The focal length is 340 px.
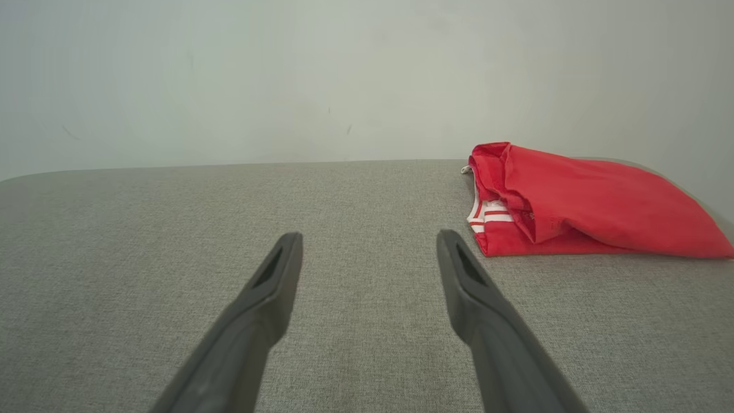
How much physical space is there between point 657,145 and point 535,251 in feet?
1.619

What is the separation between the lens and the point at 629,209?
27.8 cm

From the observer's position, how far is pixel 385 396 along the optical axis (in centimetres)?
19.0

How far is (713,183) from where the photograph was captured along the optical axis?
22.84 inches

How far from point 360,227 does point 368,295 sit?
0.082 m

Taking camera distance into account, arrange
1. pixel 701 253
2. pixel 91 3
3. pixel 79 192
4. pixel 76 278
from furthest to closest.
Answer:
pixel 91 3 > pixel 79 192 > pixel 76 278 > pixel 701 253

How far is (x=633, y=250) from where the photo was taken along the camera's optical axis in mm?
262

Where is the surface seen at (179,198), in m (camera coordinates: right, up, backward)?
(-0.210, 0.009, -0.386)

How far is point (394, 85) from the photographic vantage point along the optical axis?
1.851 feet

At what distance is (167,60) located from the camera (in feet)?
1.896

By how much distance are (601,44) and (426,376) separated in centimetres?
56.5

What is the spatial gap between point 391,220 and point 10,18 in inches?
30.08

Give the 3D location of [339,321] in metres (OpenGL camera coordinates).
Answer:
(-0.019, -0.078, -0.232)

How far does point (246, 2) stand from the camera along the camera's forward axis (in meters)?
0.525

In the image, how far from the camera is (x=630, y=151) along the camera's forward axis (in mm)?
572

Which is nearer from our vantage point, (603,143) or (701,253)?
(701,253)

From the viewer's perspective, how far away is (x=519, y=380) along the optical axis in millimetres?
61

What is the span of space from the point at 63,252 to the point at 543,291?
41.3 centimetres

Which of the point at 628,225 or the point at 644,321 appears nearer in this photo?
the point at 644,321

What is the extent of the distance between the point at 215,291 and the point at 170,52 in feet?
1.632

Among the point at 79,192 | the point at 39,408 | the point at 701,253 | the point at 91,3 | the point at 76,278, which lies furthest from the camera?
the point at 91,3

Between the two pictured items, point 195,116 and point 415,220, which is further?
point 195,116

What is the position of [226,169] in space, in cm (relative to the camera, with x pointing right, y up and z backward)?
(-18.9, 5.0, -46.7)
